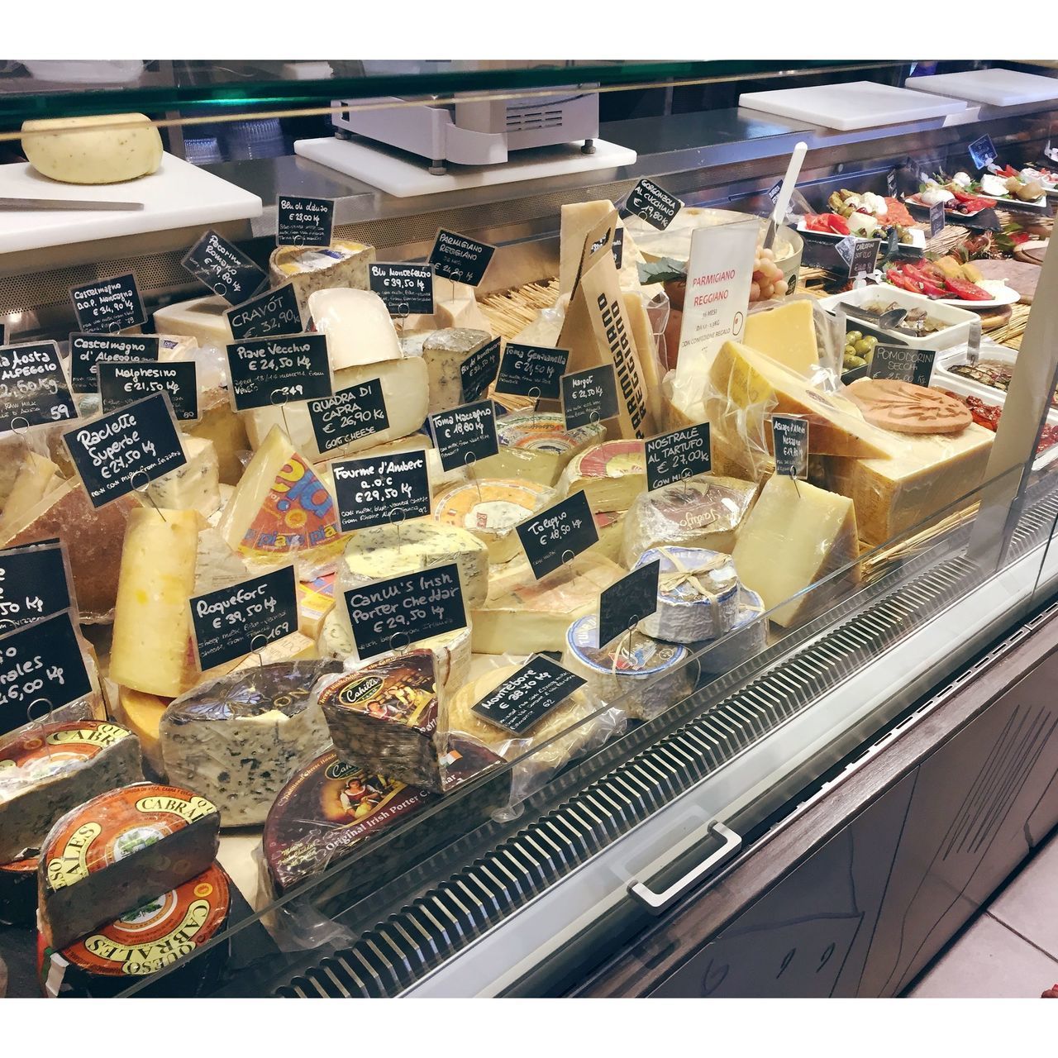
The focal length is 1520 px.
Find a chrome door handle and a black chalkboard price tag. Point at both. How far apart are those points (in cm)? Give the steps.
Chrome door handle: pixel (691, 876), depth ≈ 142.5 cm
Black chalkboard price tag: pixel (126, 449), depth ≈ 140.4 cm
Difference across the image ≈ 65.8 cm
Depth difference = 142.5 - 140.4 = 2.1 cm
Straight-line distance = √(difference across the image² + depth difference²) = √(65.8² + 2.1²) = 65.8 cm
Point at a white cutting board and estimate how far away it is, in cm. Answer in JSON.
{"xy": [850, 104], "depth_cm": 297.3}
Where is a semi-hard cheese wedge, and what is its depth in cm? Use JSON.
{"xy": [121, 855], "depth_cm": 118.5}
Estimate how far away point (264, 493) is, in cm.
161.8
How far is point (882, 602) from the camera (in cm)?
170.4
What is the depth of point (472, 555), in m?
1.558
